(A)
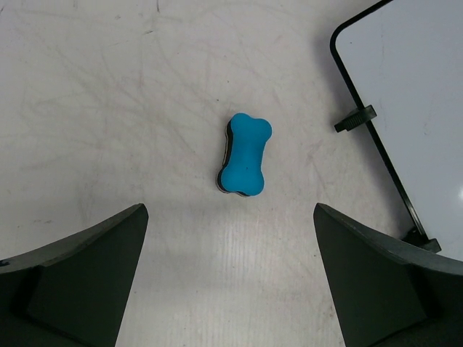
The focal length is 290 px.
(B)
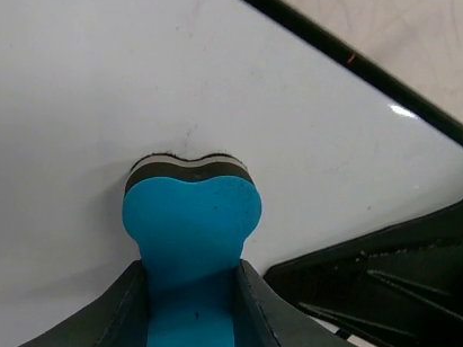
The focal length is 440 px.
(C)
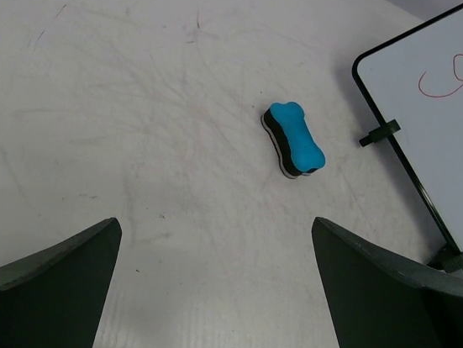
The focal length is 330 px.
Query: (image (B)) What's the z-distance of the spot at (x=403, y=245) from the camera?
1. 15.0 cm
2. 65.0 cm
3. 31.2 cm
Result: 1.
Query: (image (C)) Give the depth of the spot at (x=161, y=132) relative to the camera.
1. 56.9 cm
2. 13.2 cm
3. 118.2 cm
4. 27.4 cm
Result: 4.
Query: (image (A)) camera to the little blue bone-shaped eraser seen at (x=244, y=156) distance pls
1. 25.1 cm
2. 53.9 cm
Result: 1.
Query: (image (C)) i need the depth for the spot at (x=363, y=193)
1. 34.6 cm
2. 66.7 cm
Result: 1.
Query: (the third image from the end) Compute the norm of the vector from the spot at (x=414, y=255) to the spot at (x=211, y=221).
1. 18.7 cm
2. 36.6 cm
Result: 1.
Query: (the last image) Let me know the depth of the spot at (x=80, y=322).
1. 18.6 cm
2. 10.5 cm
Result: 2.
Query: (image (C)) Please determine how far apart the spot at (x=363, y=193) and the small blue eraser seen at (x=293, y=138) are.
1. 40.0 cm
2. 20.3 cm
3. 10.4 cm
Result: 3.
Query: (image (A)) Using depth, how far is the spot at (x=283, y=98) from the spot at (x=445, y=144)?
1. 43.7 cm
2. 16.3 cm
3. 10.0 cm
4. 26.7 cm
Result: 2.
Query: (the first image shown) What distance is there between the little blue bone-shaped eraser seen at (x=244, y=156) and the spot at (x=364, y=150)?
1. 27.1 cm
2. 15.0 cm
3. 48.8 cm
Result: 2.
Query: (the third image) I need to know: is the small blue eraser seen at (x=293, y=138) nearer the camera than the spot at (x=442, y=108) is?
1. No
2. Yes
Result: 2.
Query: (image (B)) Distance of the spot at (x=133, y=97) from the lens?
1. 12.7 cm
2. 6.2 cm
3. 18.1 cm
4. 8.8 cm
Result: 1.
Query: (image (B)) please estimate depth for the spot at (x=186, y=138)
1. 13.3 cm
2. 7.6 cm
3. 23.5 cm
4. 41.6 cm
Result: 1.
